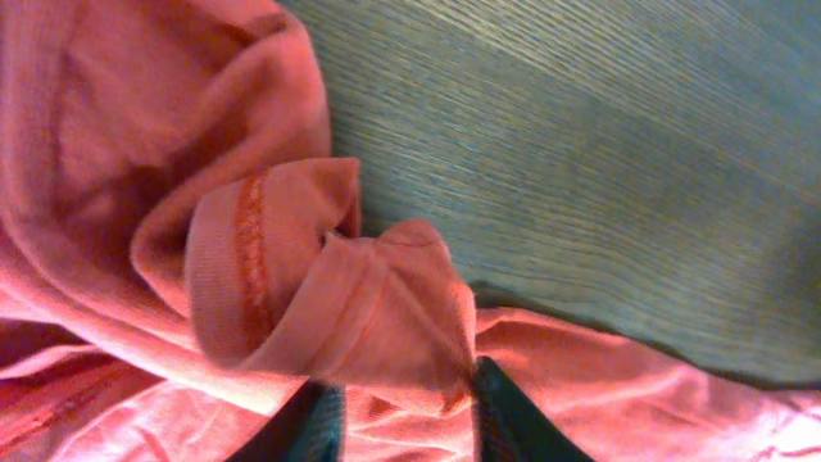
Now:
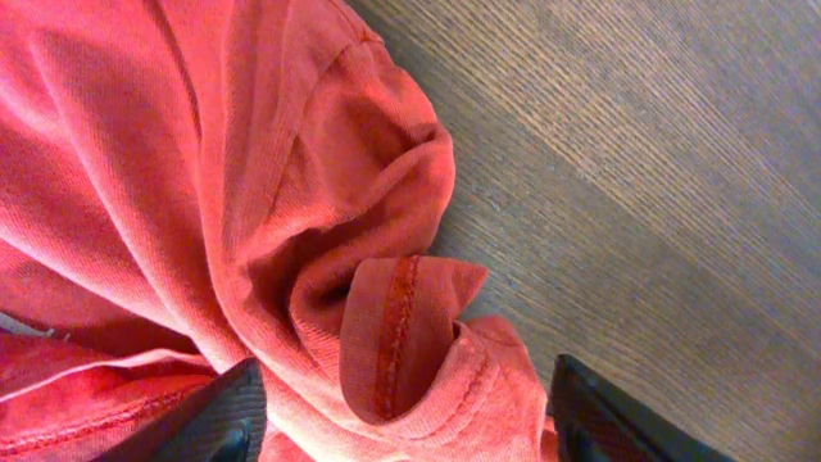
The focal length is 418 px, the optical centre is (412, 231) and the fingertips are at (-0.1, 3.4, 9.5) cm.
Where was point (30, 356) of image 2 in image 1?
out of view
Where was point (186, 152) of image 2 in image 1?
out of view
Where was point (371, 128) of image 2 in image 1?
[194, 34]
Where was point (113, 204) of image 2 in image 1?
out of view
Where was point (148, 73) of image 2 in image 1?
out of view
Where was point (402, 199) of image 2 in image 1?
[259, 110]
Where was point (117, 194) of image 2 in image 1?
out of view
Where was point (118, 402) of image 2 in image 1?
[21, 414]
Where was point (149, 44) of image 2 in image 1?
out of view
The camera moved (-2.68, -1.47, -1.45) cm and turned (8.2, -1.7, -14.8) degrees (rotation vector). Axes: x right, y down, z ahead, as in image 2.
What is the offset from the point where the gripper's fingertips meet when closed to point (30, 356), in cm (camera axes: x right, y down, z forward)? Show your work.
In image 1: out of view, so can't triangulate
Estimated depth ≈ 13.0 cm
Right of the camera = (x − centre x) × depth / focal length = (30 − 412) × 13.0 / 418 = -11.9 cm
Down from the camera = (y − centre y) × depth / focal length = (356 − 231) × 13.0 / 418 = 3.9 cm
From the fingertips = (right, down, depth) − fingertips = (-11.9, 3.9, 13.0) − (-0.1, 3.4, 9.5) = (-11.8, 0.5, 3.5) cm
Would closing now pinch that exact spot? no
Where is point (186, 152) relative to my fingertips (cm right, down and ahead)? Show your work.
In image 1: out of view, so can't triangulate
Estimated depth ≈ 12.4 cm
Right of the camera = (x − centre x) × depth / focal length = (186 − 412) × 12.4 / 418 = -6.7 cm
Down from the camera = (y − centre y) × depth / focal length = (152 − 231) × 12.4 / 418 = -2.3 cm
From the fingertips = (right, down, depth) − fingertips = (-6.7, -2.3, 12.4) − (-0.1, 3.4, 9.5) = (-6.6, -5.7, 2.9) cm
Would closing now pinch that exact spot? no
